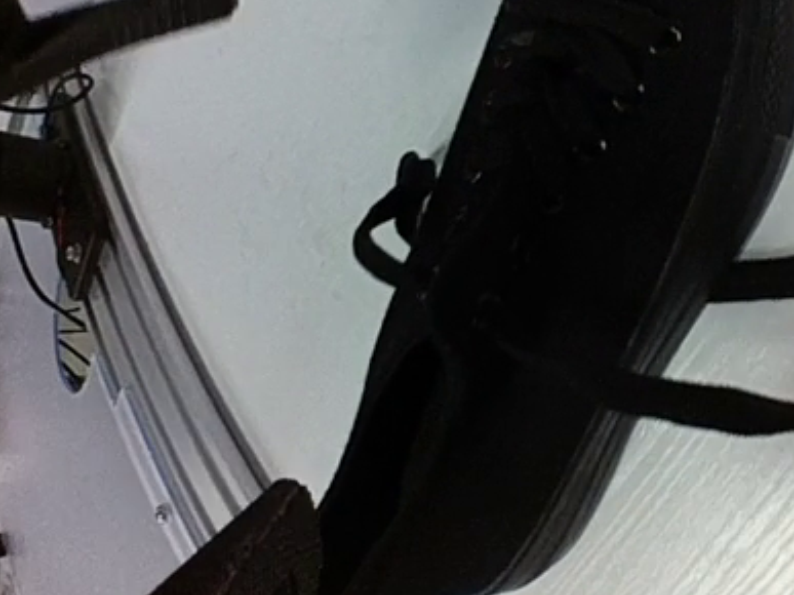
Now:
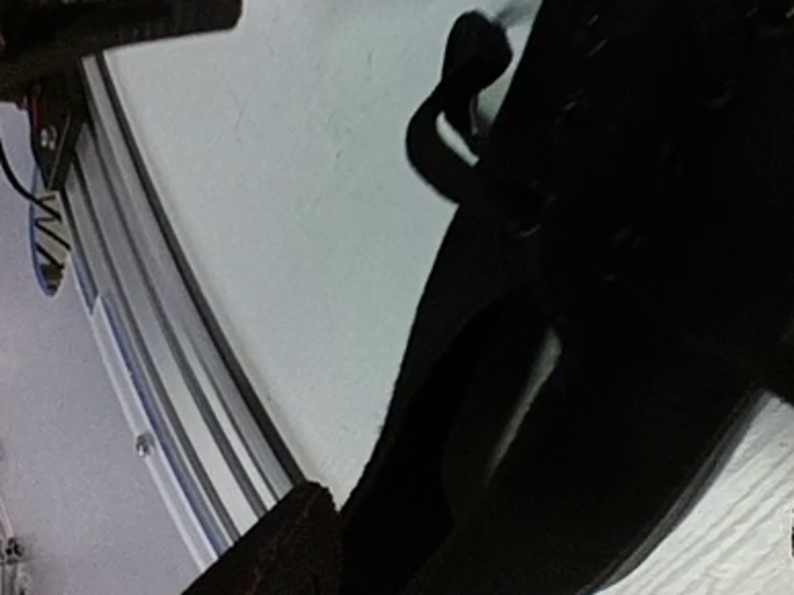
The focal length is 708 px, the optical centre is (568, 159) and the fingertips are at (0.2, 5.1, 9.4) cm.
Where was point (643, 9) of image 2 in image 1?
[501, 153]
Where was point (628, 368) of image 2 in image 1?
[505, 389]
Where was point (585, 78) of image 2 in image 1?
[468, 198]
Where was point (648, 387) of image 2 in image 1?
[521, 403]
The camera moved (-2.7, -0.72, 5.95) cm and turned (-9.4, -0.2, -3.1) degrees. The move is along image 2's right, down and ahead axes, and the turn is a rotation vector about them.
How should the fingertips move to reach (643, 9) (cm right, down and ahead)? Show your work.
Same point in image 1: (501, 153)
Lens distortion: small
Corrected for the turn = (501, 153) rotated by (9.4, 0.2, 3.1) degrees = (506, 32)
Parallax in x = 506 − 643 = -137 px
Pixels from centre = 506 − 568 = -62 px
Depth = (focal length × move right − pixels from centre × move ahead) ÷ parallax = (708 × (-2.7) − (-62) × 5.95) ÷ (-137) = (-1911.6 − (-368.9)) ÷ (-137) = -1542.7 ÷ (-137) = 11.3 cm
Right of the camera = (x − centre x) × depth ÷ focal length = (643 − 568) × 11.3 ÷ 708 = 1.2 cm
Down from the camera = (y − centre y) × depth ÷ focal length = (9 − 159) × 11.3 ÷ 708 = -2.4 cm
Offset = (right, down, depth) − fingertips = (1.2, -2.4, 11.3) − (0.2, 5.1, 9.4) = (1.0, -7.5, 1.9) cm
Between the fingers? no
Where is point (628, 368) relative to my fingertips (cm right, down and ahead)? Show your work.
Same point in image 1: (505, 389)
Lens distortion: small
Corrected for the turn = (505, 389) rotated by (9.4, 0.2, 3.1) degrees = (501, 263)
Parallax in x = 501 − 628 = -127 px
Pixels from centre = 501 − 568 = -67 px
Depth = (focal length × move right − pixels from centre × move ahead) ÷ parallax = (708 × (-2.7) − (-67) × 5.95) ÷ (-127) = (-1911.6 − (-398.65)) ÷ (-127) = -1512.95 ÷ (-127) = 11.9 cm
Right of the camera = (x − centre x) × depth ÷ focal length = (628 − 568) × 11.9 ÷ 708 = 1.0 cm
Down from the camera = (y − centre y) × depth ÷ focal length = (368 − 159) × 11.9 ÷ 708 = 3.5 cm
Offset = (right, down, depth) − fingertips = (1.0, 3.5, 11.9) − (0.2, 5.1, 9.4) = (0.8, -1.6, 2.5) cm
Between the fingers? no
